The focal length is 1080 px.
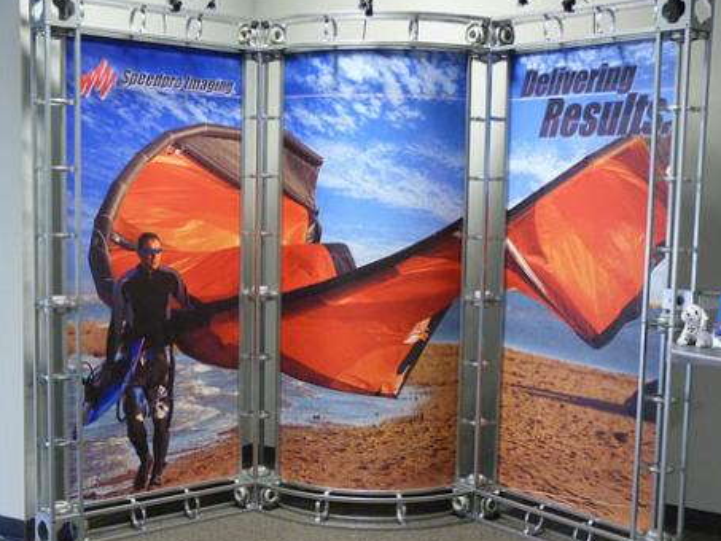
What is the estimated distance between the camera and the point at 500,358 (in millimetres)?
4929

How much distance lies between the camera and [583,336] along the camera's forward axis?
4.55 meters

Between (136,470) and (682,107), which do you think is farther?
(136,470)

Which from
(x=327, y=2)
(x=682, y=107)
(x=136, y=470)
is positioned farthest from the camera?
(x=327, y=2)

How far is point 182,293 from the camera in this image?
15.9ft

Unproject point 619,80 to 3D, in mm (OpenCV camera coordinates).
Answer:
(1043, -764, 4348)

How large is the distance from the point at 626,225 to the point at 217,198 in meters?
1.82

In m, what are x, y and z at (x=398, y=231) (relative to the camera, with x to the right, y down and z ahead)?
(0.17, -0.17, 4.77)

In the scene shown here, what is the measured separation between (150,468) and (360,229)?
1.43 metres

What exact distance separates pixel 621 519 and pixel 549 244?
3.93ft

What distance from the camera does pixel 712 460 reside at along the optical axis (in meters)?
4.87

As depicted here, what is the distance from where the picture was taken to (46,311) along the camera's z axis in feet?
14.6

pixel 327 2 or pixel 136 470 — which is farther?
pixel 327 2

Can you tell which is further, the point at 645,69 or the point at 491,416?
the point at 491,416

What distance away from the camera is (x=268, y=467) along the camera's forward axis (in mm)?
5385

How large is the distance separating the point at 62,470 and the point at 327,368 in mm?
1227

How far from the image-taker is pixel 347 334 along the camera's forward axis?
483 centimetres

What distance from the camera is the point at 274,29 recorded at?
15.9 feet

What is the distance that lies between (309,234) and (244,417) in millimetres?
1058

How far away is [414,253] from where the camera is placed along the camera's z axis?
4.80 metres

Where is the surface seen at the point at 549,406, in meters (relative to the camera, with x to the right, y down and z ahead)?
(0.83, 0.60, 4.71)

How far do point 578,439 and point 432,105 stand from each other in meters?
1.58

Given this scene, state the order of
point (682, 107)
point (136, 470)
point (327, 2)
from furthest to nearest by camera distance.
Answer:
point (327, 2) > point (136, 470) > point (682, 107)
